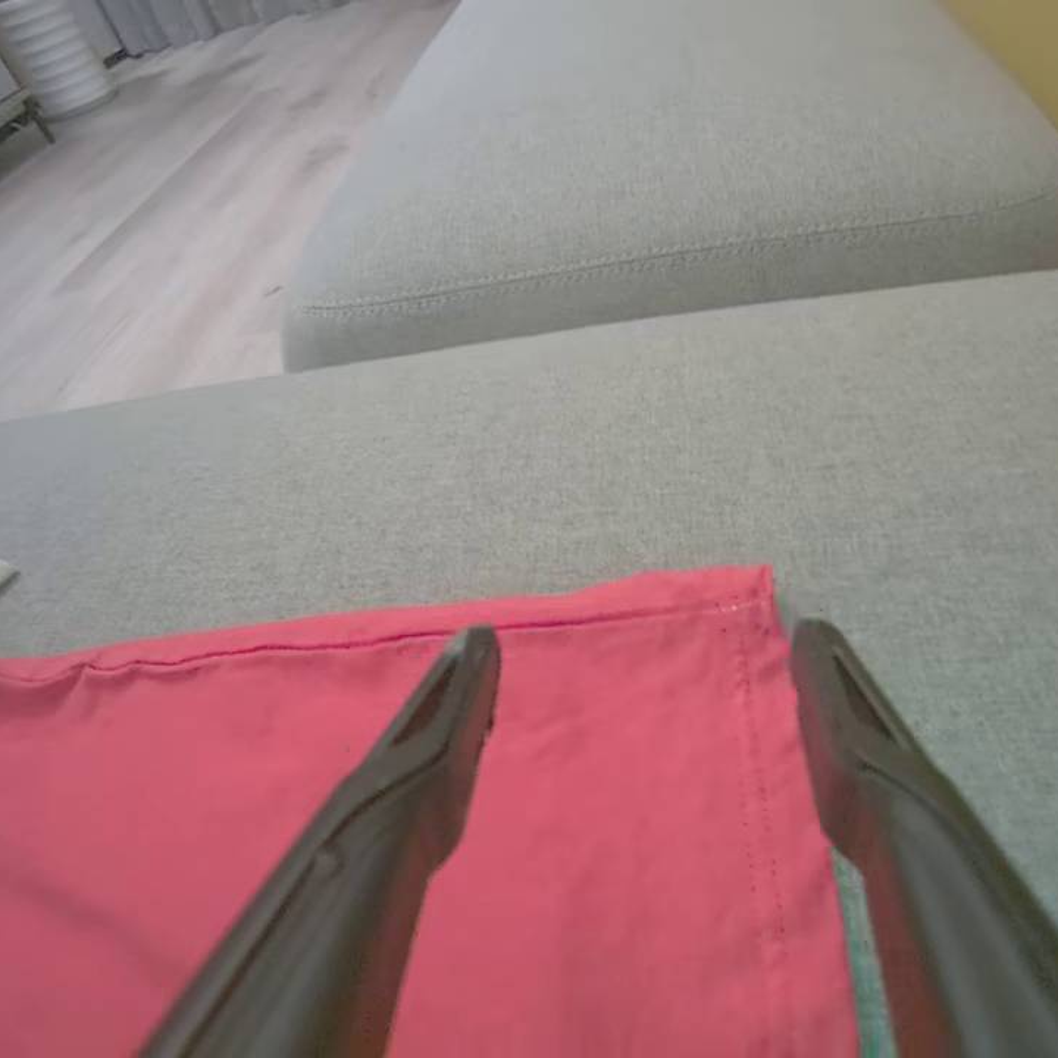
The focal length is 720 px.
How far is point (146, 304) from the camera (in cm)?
133.0
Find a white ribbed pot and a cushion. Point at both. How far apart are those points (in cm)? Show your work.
White ribbed pot: pixel (80, 78), depth ~ 243.6 cm
Cushion: pixel (654, 156), depth ~ 46.4 cm
Difference in the image plane ~ 247.2 cm
Depth difference = 243.6 - 46.4 = 197.2 cm
Total distance = sqrt(difference in the image plane**2 + depth difference**2) = sqrt(247.2**2 + 197.2**2) = 316.2 cm
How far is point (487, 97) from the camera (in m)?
0.575
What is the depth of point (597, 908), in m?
0.154
